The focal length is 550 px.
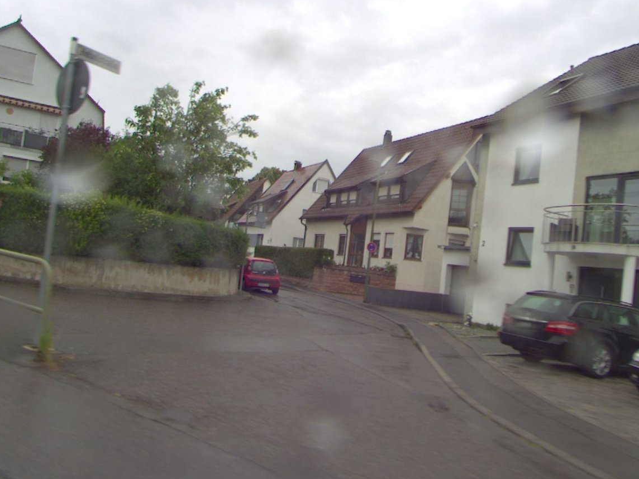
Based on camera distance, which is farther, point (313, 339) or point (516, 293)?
point (516, 293)

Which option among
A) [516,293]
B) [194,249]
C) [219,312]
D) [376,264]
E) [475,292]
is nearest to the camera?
[219,312]

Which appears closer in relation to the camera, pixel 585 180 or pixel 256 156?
pixel 585 180

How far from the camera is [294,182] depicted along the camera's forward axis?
52495mm

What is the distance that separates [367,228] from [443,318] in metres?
11.2

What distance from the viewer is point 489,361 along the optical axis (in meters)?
11.4

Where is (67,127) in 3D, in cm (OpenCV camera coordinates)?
(-272, -117, 602)

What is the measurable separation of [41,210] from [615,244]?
15.1m

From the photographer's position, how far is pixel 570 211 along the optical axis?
16985mm

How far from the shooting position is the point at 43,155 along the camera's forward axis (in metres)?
24.7

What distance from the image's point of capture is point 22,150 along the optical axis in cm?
2785

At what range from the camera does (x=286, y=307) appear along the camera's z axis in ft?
64.7

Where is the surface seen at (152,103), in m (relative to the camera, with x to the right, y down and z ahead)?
(-5.69, -4.49, 18.99)

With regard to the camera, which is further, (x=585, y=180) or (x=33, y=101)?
(x=33, y=101)

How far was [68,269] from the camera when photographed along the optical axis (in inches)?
531

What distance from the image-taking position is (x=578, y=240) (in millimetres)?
16328

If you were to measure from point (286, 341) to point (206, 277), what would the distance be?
687 centimetres

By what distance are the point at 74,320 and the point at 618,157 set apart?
1466cm

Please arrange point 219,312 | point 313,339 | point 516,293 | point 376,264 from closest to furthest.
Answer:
point 313,339, point 219,312, point 516,293, point 376,264

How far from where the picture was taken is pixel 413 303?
25308 mm

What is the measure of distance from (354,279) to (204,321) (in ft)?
59.0

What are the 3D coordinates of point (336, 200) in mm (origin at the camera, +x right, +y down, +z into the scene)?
(1197, -2595, 37807)

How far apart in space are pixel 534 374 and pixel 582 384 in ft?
2.72
